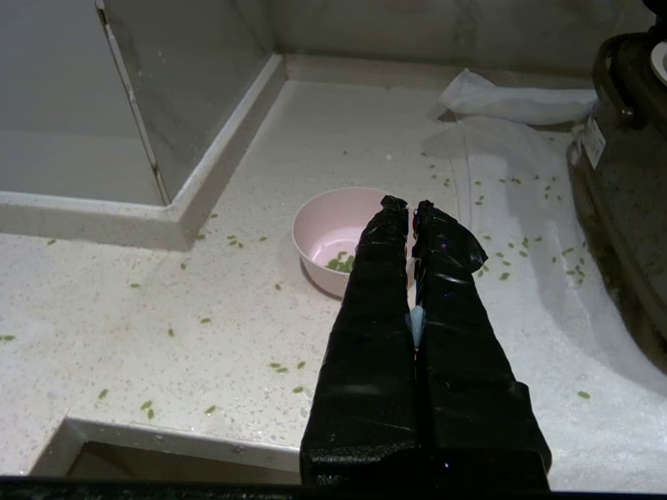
Operator: What's the range from the camera to pixel (636,238)?
Robot: 0.343 m.
Operator: Under 0.3 m from the camera, pixel (231,358)? (Y/N)
Robot: N.
Operator: How far off is pixel (424,94) from whoever took this picture?
Robot: 0.694 m.
Operator: Who is nearer to the camera, pixel (568,404) or pixel (206,104)?
Robot: Pixel (568,404).
